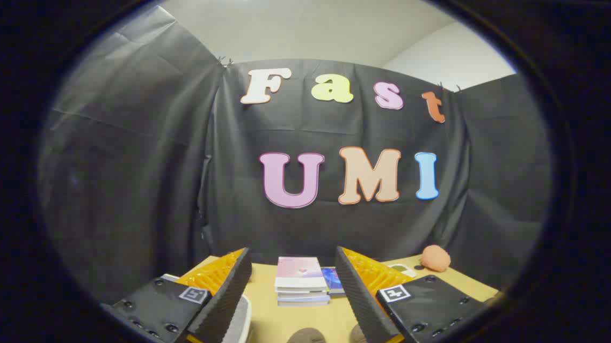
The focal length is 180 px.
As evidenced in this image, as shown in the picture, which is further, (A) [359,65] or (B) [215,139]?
(A) [359,65]

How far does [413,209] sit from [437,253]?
359 mm

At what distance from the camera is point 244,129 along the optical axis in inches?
35.20

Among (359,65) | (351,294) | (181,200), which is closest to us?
(351,294)

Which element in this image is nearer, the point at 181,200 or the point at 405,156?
the point at 181,200

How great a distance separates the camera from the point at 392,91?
96.2cm

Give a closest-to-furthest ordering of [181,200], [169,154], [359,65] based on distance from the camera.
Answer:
[169,154]
[181,200]
[359,65]

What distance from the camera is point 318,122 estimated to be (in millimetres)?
902

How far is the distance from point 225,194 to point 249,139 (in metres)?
0.36

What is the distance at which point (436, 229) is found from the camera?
2.737ft

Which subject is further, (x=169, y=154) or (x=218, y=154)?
(x=218, y=154)

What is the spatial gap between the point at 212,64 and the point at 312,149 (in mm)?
885

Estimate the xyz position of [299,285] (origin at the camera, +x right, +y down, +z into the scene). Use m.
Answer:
(-0.015, 0.382, 0.410)

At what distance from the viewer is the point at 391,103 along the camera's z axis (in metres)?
0.95

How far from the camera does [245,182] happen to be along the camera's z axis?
867 mm

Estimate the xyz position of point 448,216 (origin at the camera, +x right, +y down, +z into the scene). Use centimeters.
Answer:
(95.0, 31.8, 83.5)

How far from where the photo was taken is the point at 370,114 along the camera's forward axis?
922 mm

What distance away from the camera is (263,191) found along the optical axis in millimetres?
866

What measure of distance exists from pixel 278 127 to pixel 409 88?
1.01 metres

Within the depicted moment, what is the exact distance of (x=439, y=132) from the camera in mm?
931

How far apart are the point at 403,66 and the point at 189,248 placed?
106.99 inches

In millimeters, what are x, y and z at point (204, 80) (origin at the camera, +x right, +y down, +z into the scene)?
(-555, -603, 743)

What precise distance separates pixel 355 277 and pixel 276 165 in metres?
0.81
